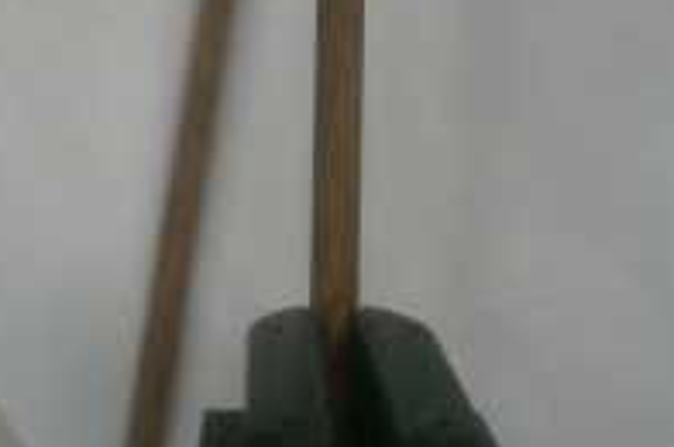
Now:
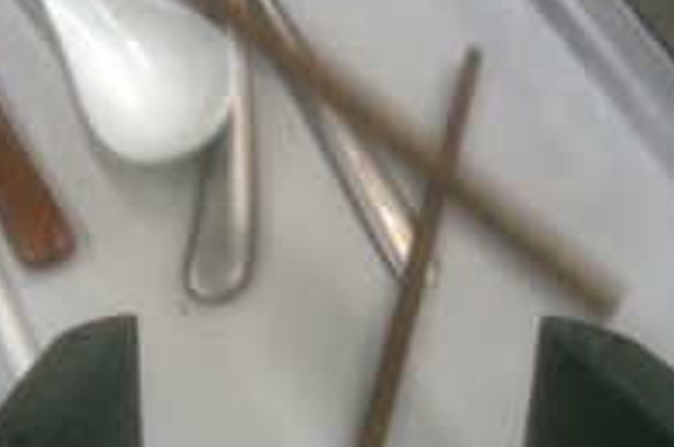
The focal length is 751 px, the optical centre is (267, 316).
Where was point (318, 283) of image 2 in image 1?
out of view
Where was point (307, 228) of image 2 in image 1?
out of view
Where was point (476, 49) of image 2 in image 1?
out of view
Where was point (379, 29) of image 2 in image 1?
out of view
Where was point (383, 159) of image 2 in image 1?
out of view
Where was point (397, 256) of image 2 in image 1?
out of view
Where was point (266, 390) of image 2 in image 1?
[59, 39]
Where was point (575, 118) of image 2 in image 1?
out of view
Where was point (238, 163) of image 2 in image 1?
out of view
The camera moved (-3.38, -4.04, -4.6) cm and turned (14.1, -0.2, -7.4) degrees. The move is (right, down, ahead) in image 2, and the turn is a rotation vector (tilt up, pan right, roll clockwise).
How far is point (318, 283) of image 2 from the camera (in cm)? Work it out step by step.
Match in image 1: out of view, so can't triangulate
Depth by eye ≈ 20.3 cm
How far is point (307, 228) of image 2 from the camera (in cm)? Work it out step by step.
Match in image 1: out of view, so can't triangulate
Depth by eye ≈ 20.7 cm
